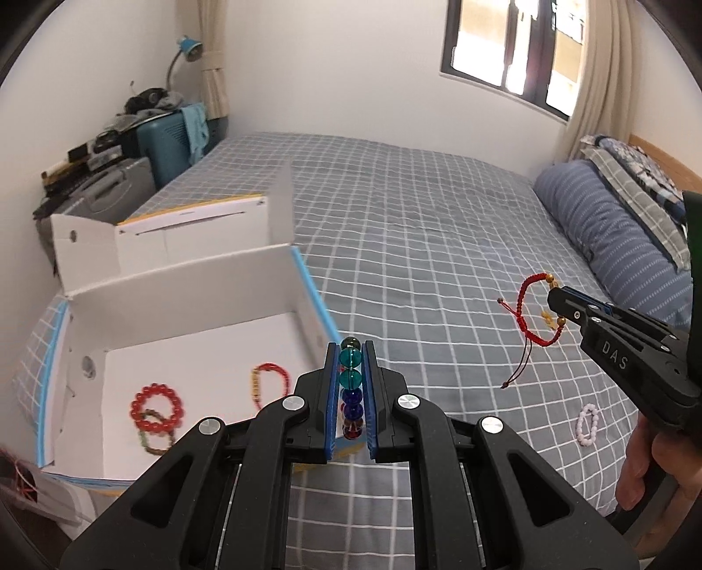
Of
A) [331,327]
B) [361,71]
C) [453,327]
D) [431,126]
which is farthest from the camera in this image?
[431,126]

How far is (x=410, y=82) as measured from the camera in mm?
878

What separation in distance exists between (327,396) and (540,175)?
1.28 m

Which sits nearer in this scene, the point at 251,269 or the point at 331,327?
the point at 331,327

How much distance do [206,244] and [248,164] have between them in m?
0.57

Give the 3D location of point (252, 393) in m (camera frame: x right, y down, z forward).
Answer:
(-0.116, 0.127, 0.292)

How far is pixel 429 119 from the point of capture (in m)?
0.98

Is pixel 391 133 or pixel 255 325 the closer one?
pixel 255 325

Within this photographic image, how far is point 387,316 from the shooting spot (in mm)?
410

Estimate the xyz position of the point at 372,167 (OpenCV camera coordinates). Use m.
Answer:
(0.088, -0.442, 0.917)

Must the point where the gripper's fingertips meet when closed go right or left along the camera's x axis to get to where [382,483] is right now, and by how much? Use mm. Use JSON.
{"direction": "right", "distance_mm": 36}

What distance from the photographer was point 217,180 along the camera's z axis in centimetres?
78.4

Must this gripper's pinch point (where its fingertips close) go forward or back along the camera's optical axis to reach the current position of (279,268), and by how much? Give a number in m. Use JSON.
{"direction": "forward", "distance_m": 0.204}

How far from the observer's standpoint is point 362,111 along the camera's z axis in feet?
3.26

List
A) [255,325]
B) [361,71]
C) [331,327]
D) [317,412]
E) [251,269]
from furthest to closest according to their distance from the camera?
[361,71] → [255,325] → [251,269] → [331,327] → [317,412]

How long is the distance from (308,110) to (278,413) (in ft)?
4.14

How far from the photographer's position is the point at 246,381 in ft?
0.99

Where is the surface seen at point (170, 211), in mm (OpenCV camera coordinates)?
(-352, -150, 435)

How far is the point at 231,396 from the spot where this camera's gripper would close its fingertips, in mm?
230

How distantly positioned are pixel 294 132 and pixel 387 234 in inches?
32.60

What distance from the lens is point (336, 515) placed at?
7.79 inches

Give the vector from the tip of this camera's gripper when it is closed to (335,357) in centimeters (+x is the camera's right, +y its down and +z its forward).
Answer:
(-0.5, -0.6, -2.2)

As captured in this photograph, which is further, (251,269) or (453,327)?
(453,327)

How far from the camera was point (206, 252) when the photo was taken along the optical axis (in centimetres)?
47.6

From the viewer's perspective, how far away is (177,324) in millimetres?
318

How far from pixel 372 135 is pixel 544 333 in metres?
1.04

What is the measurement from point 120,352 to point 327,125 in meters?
1.15
